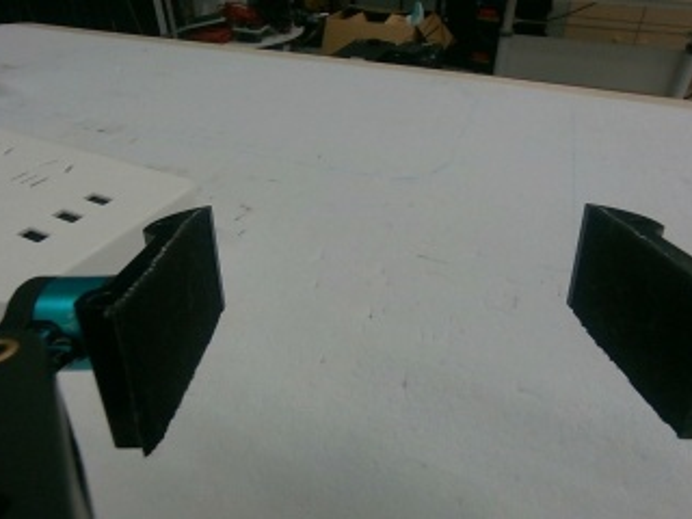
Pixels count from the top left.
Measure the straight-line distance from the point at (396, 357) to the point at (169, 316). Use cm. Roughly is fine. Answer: 10 centimeters
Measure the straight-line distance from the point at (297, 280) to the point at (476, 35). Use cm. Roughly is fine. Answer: 287 centimeters
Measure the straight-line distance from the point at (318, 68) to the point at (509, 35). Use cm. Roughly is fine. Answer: 150 centimeters
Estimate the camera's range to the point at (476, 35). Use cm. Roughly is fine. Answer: 264 centimeters
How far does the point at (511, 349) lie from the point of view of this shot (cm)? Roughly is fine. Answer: 17 centimeters
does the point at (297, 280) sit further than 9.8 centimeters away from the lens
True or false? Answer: true
